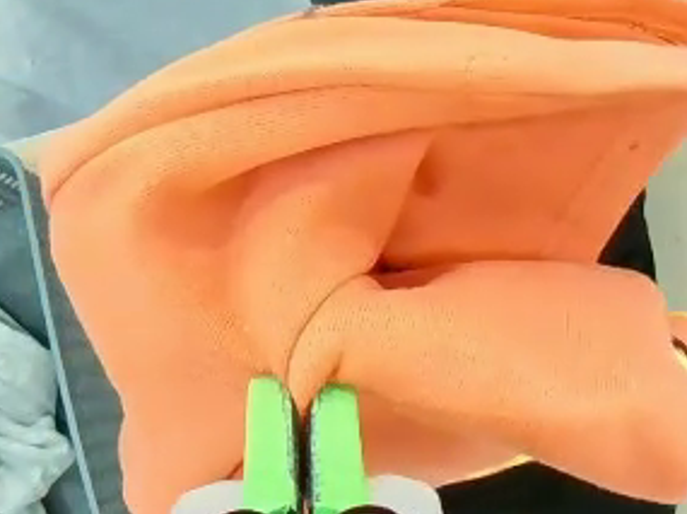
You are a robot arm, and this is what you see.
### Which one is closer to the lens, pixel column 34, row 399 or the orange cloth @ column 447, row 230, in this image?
the orange cloth @ column 447, row 230

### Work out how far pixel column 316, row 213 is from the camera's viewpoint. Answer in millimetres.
about 145 millimetres

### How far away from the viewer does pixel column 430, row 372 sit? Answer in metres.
about 0.143 metres

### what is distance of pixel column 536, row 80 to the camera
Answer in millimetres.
about 133 millimetres

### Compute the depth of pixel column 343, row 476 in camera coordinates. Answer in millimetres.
about 122 millimetres

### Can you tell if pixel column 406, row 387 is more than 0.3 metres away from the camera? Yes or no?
no

